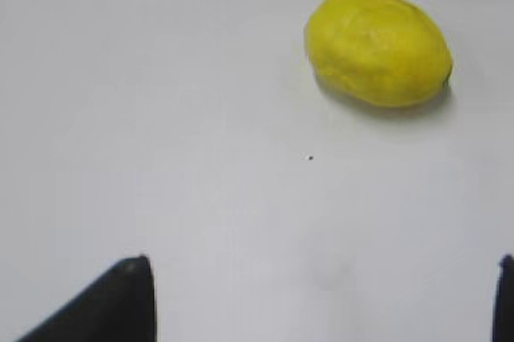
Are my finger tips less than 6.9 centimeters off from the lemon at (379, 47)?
No
